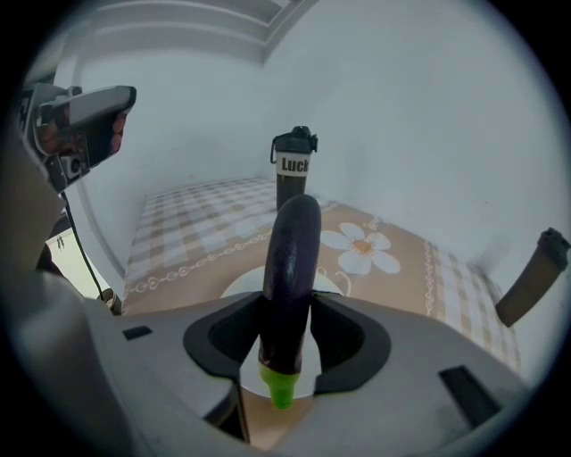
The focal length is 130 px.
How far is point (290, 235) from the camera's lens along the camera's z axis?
106 mm

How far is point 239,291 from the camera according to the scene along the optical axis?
0.155 m

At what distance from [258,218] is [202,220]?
0.146 meters

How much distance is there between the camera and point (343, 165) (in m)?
0.450

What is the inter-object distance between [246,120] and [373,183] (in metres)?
0.738

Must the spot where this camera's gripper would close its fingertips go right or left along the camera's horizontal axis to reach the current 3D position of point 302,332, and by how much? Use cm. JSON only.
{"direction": "right", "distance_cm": 2.0}

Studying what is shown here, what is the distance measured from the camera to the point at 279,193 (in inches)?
13.11

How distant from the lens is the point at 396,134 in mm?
288

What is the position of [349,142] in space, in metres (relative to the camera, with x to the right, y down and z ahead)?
(0.222, -0.300, 0.404)

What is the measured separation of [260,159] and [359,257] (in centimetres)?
79.3

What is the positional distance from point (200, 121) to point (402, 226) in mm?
969

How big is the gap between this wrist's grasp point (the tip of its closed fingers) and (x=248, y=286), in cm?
7.5

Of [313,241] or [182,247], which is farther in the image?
[182,247]

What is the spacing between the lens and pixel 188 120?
461mm

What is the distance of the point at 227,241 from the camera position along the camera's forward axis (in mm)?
254

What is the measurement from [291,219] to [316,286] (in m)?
0.108

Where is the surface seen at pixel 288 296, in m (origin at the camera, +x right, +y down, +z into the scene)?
(0.002, 0.053, 0.096)

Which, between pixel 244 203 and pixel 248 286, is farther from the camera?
pixel 244 203

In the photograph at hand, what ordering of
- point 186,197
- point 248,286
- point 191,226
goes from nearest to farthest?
point 248,286, point 191,226, point 186,197

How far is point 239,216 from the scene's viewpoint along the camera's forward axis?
0.347 metres

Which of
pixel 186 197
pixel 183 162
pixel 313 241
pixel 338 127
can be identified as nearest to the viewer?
pixel 313 241

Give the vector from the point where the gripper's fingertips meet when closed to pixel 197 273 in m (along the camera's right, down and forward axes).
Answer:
(-0.129, 0.018, 0.073)

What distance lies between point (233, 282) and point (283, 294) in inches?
3.76

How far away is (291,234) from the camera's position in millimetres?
106

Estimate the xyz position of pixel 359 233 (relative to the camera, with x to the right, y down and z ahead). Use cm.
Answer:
(17.9, 1.5, 30.8)

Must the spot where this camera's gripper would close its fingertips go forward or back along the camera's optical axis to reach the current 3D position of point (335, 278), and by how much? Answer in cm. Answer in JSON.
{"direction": "forward", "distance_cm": 8.5}
